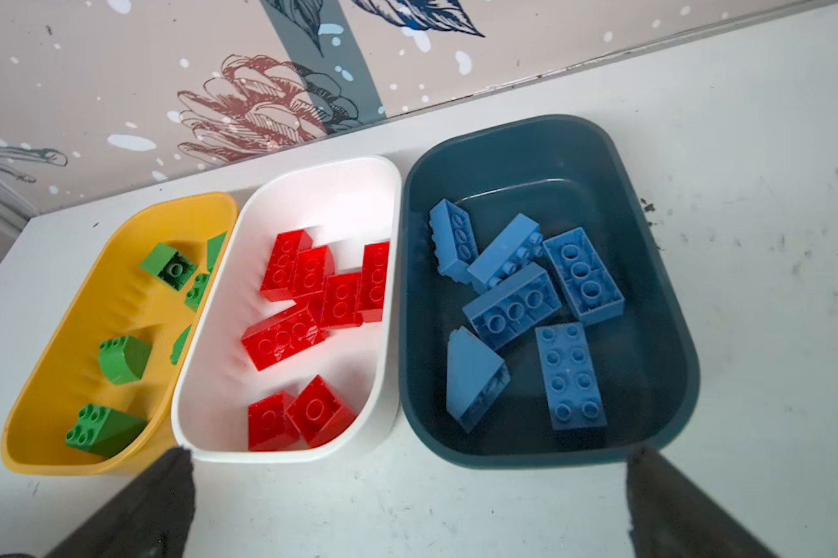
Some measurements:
**Question:** In standard pixel coordinates, does the small green studded brick @ (104, 431) have a smaller x-coordinate than the light blue studded plastic brick @ (595, 299)?
**Answer:** yes

**Question:** If this photo were printed on clear film and viewed from the front, would the light blue studded plastic brick @ (595, 299) be on the right or left of the small green studded brick @ (104, 431)?
**Answer:** right

